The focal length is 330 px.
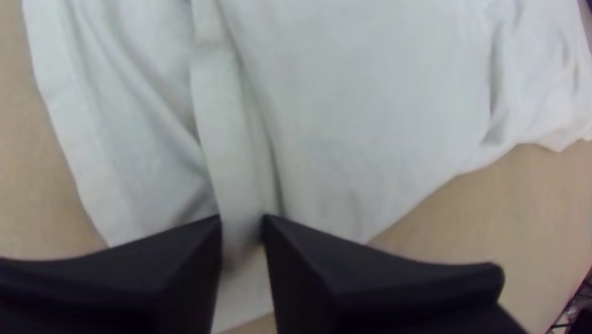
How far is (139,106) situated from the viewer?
4.41 inches

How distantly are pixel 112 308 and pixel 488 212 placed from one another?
0.760ft

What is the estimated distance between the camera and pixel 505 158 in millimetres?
208

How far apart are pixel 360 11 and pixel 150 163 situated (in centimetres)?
12.2

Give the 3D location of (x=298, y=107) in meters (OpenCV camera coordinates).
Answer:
(0.001, -0.025, 0.136)

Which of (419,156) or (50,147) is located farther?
(419,156)

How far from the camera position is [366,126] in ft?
0.486

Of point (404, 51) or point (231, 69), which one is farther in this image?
point (404, 51)

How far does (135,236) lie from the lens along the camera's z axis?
0.113 m

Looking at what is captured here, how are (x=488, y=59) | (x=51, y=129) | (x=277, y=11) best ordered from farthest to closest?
1. (x=488, y=59)
2. (x=277, y=11)
3. (x=51, y=129)

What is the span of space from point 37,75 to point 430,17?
20.3 centimetres

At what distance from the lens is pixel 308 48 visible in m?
0.138

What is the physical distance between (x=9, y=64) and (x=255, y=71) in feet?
0.353

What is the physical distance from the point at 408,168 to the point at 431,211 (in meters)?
0.037

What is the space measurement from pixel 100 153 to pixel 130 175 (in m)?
0.015

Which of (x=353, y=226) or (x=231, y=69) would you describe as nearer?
(x=231, y=69)

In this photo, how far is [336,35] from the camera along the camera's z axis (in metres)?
0.143

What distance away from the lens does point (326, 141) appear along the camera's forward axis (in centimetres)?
14.1

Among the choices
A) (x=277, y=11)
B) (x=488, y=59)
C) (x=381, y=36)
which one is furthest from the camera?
(x=488, y=59)

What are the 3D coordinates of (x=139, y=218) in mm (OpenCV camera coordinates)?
(-59, 21, 114)

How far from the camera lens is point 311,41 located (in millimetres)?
138

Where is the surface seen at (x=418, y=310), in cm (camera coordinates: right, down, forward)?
(1.8, 2.1, 4.2)

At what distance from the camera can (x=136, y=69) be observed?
110 millimetres
